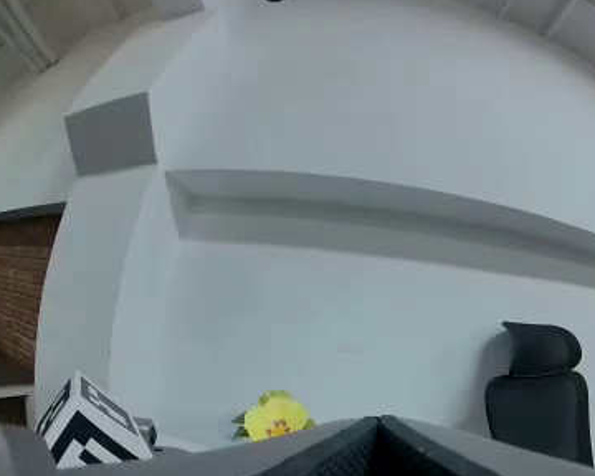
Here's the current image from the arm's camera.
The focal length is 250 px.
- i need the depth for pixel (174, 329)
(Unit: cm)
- 74.1 cm
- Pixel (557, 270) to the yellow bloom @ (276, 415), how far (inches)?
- 40.8 in
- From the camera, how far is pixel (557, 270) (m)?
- 0.587 m
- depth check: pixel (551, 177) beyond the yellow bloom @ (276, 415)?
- Yes
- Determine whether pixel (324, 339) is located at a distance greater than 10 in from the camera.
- Yes
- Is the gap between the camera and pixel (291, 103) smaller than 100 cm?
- Yes
